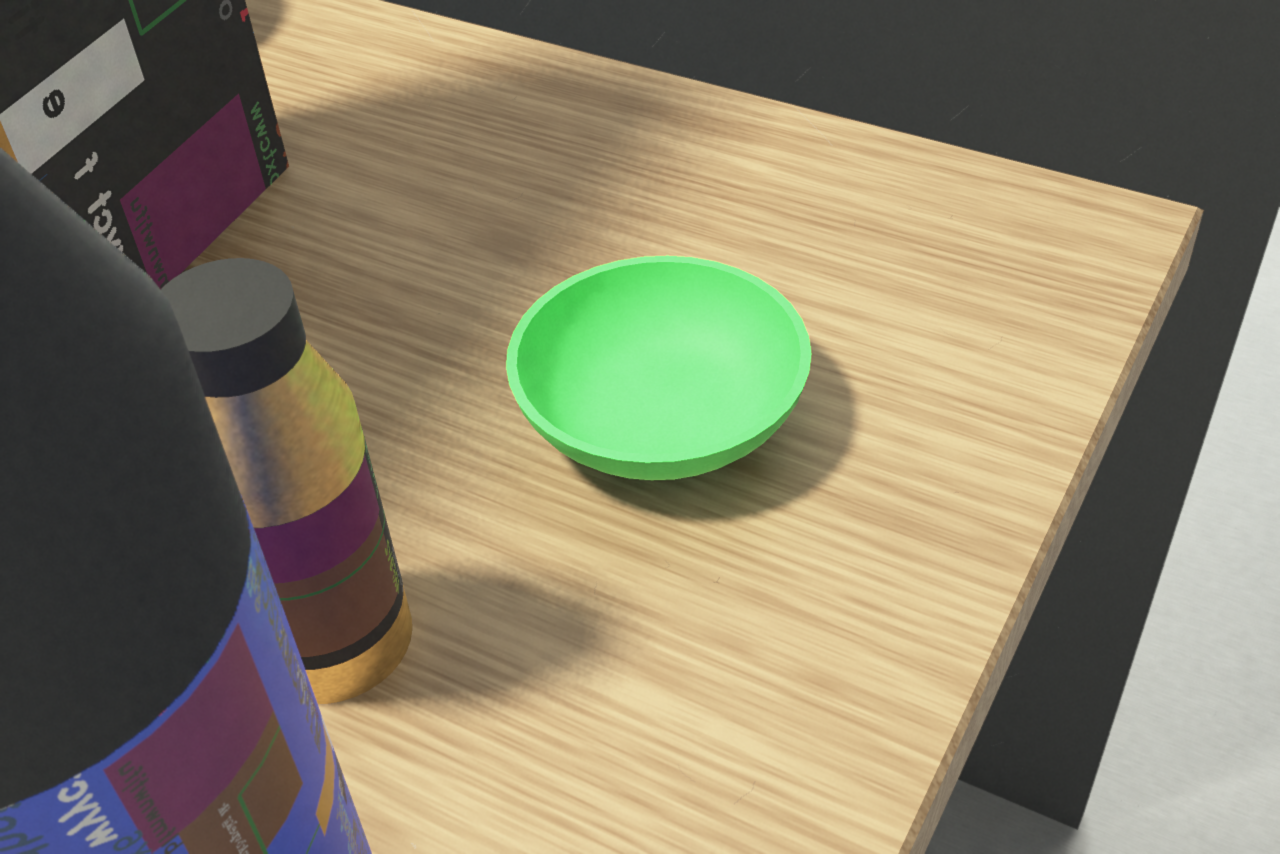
pixel (600, 193) camera depth ... 0.520 m
est. distance the bottle at (298, 472) to the bowl at (659, 366) ... 0.157 m
depth to the bottle at (298, 472) ... 0.317 m
distance from camera to the bowl at (659, 366) ... 0.449 m
pixel (222, 297) depth value ... 0.307 m
distance camera to pixel (123, 301) ... 0.180 m
further back: pixel (237, 442) or pixel (335, 365) ... pixel (335, 365)
camera distance pixel (234, 18) minus pixel (659, 827) ... 0.146 m
